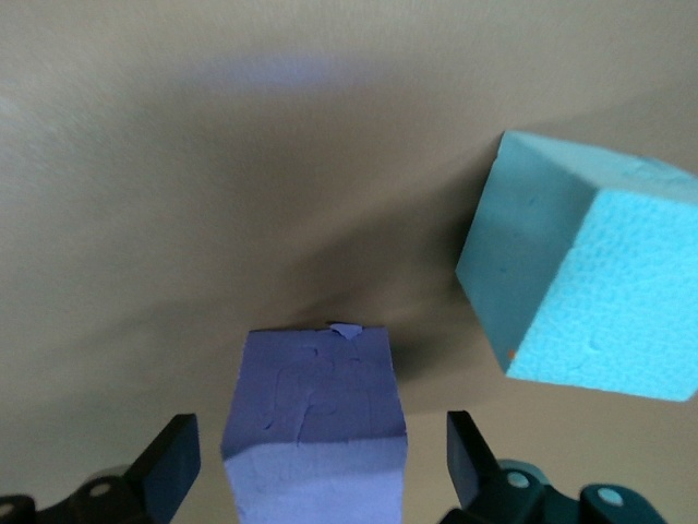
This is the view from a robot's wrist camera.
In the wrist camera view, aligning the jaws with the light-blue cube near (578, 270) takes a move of 6.6 cm right and 6.5 cm up.
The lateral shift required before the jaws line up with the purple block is 0.2 cm left.
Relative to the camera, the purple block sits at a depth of 13.8 cm.
